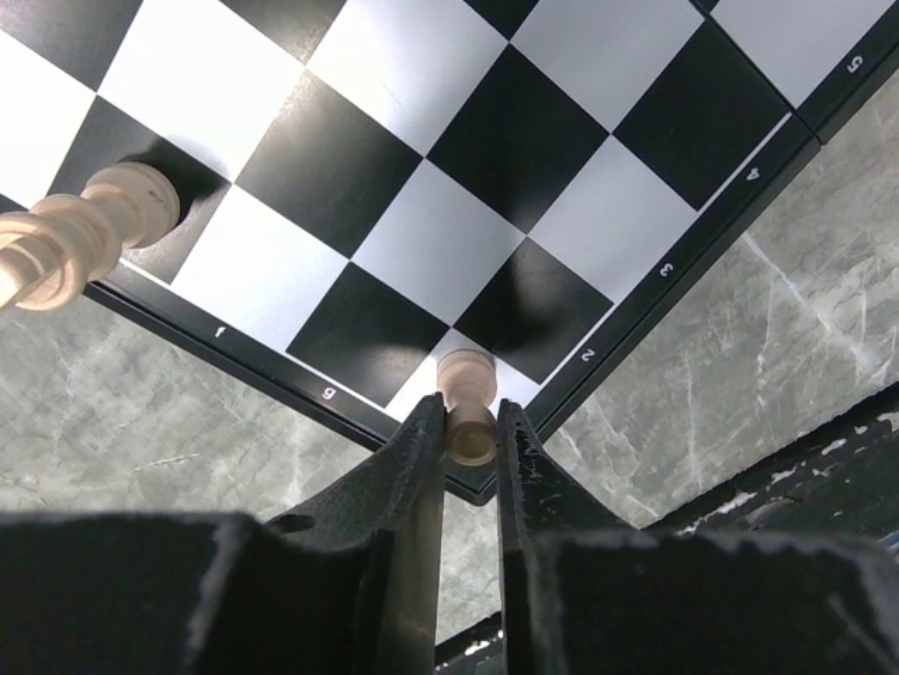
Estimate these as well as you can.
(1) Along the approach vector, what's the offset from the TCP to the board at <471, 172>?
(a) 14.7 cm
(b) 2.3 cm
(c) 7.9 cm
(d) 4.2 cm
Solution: d
